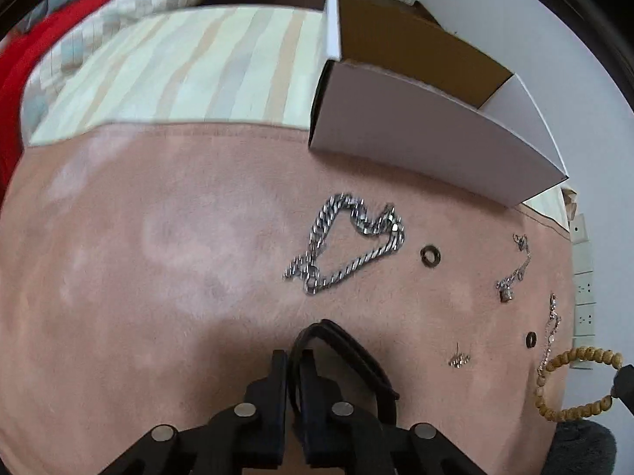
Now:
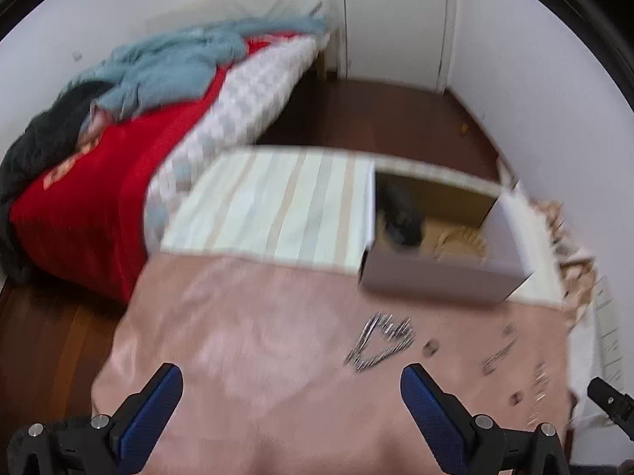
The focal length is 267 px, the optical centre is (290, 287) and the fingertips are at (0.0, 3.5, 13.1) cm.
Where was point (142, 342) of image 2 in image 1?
[3, 283]
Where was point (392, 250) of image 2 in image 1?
[377, 68]
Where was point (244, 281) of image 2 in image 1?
[122, 159]
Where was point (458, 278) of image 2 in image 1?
[475, 144]
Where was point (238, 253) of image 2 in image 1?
[119, 121]
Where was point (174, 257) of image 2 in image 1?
[41, 152]
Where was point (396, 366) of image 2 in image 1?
[378, 285]
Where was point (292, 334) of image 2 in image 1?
[194, 232]
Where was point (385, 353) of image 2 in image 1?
[358, 262]
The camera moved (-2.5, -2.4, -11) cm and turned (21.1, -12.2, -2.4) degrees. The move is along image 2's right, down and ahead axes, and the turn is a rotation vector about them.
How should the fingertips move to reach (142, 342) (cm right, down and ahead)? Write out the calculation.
Same point in image 1: (3, 283)
Lens distortion: too large to triangulate
Depth by eye ≈ 25.8 cm
Right of the camera ≈ -16.3 cm
Down from the camera ≈ 6.1 cm
From the fingertips = (right, down, depth) - fingertips = (-16.3, 6.1, 25.8) - (0.0, 3.5, 13.1) = (-16.3, 2.6, 12.7) cm
Is that point where the fingertips would close? no
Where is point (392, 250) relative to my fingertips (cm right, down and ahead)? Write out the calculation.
Same point in image 1: (377, 68)
Lens distortion: too large to triangulate
Depth by eye ≈ 20.9 cm
Right of the camera ≈ 8.5 cm
Down from the camera ≈ -3.1 cm
From the fingertips = (right, down, depth) - fingertips = (8.5, -3.1, 20.9) - (0.0, 3.5, 13.1) = (8.5, -6.6, 7.8) cm
Is that point where the fingertips would close? no
